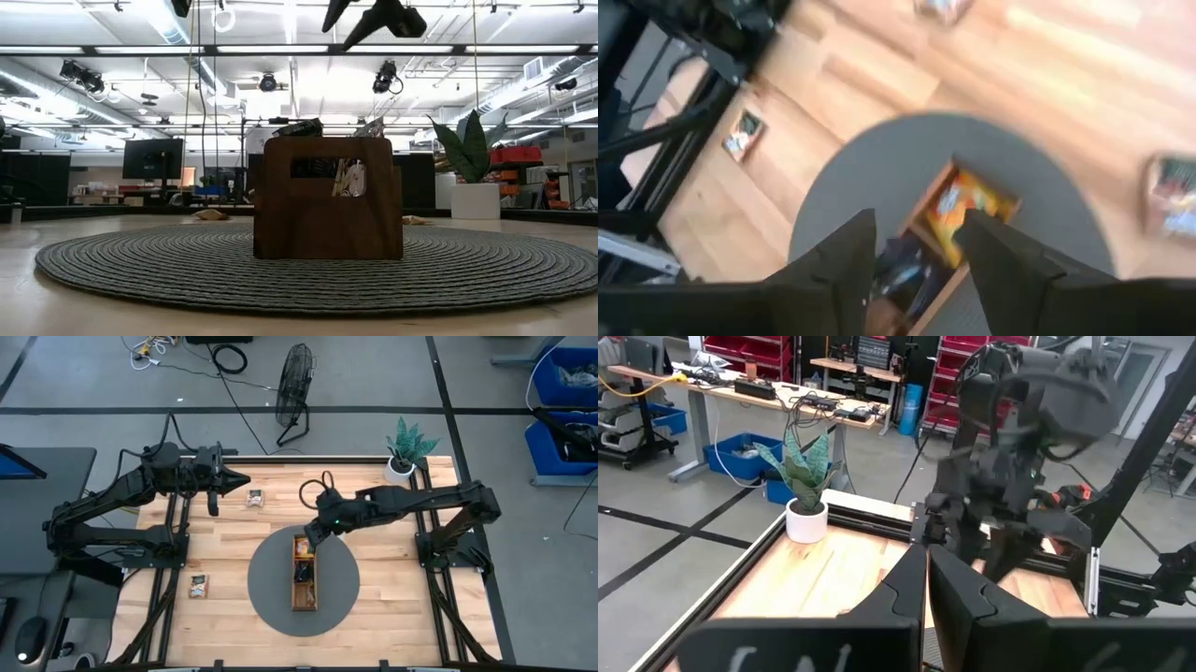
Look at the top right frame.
Prompt: How far ahead along the tool axis is the packet near (x=1176, y=190) from the TCP? (in mm)
Response: 142 mm

Prompt: Does the packet near (x=1176, y=190) appear on the right-hand side relative to the gripper? Answer yes or no.
Response: yes

